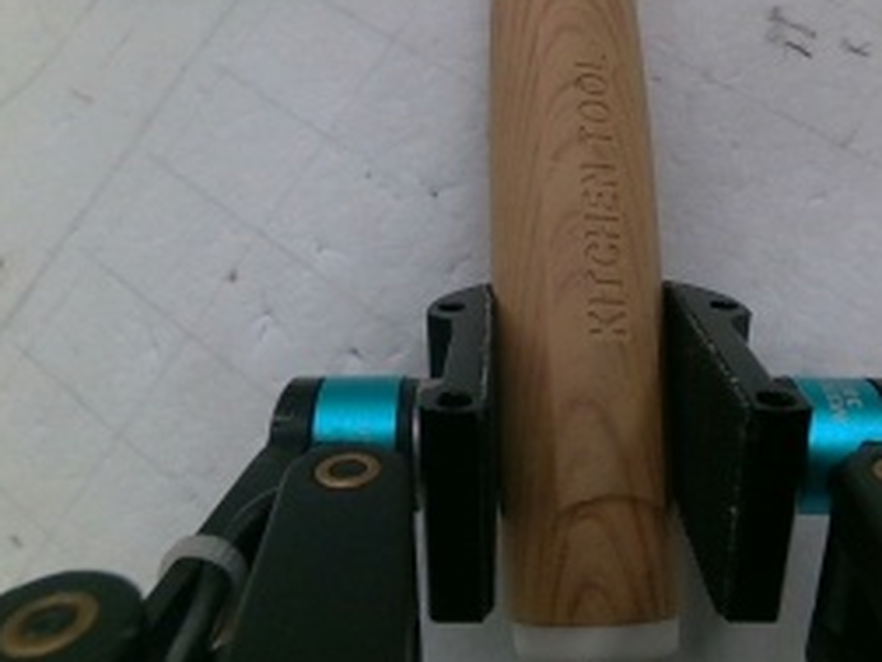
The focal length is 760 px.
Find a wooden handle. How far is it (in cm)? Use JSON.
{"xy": [575, 264], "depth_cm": 8.7}
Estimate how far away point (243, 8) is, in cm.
13.3
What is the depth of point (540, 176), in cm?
8.9
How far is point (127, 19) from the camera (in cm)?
13.8
